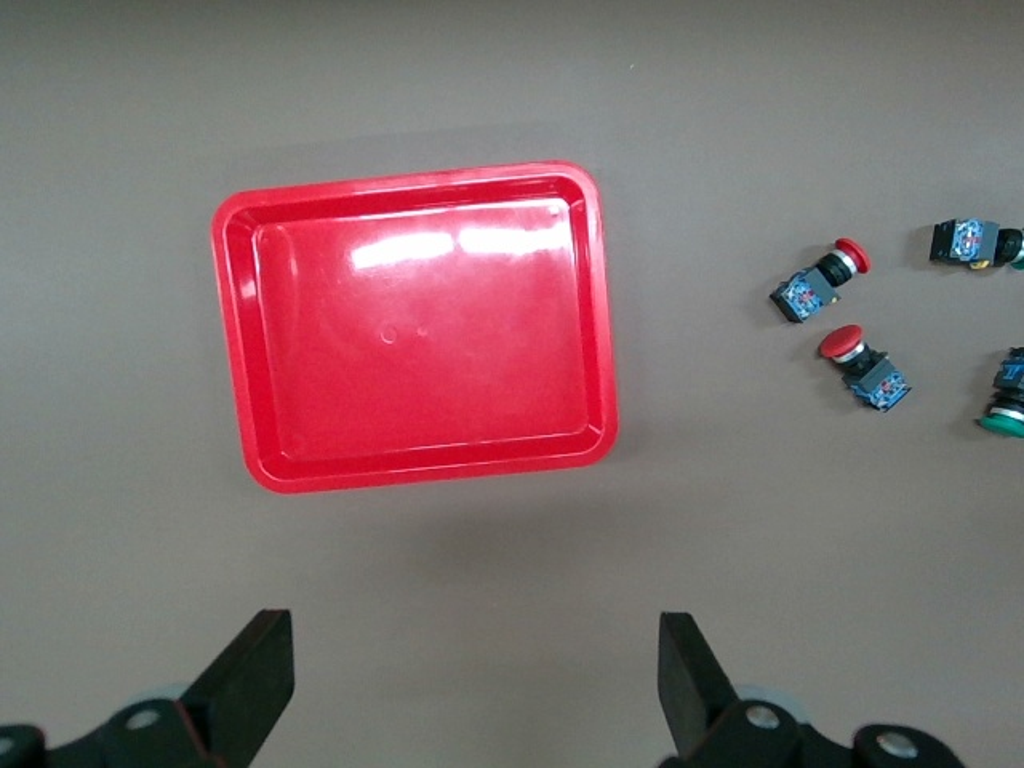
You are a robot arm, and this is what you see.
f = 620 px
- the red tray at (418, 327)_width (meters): 0.329
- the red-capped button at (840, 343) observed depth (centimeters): 54.5
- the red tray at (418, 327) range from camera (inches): 22.1
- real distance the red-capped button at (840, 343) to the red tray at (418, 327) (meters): 0.376
